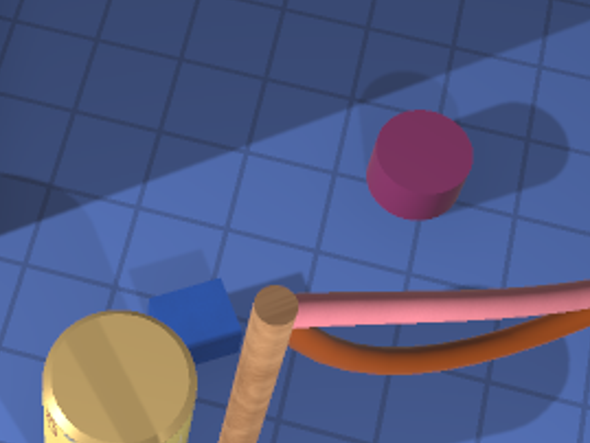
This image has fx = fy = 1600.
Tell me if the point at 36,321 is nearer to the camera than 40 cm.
no
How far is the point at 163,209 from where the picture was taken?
92.9 cm
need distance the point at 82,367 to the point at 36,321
13.3 cm
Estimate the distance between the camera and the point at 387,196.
93.5 cm
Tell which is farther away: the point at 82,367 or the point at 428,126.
the point at 428,126
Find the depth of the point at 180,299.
87.5 cm
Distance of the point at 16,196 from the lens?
92.1 cm
